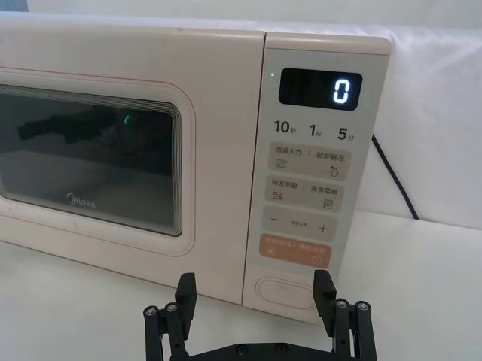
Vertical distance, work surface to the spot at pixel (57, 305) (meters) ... 0.000
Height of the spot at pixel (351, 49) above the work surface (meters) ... 0.245
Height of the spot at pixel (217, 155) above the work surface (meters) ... 0.162
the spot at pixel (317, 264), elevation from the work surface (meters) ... 0.081
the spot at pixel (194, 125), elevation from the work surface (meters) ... 0.184
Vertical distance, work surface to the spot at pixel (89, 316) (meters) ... 0.000
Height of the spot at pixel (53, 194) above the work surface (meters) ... 0.089
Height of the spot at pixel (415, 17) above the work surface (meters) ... 0.325
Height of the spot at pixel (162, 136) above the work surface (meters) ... 0.170
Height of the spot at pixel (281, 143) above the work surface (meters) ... 0.178
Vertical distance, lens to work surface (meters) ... 0.233
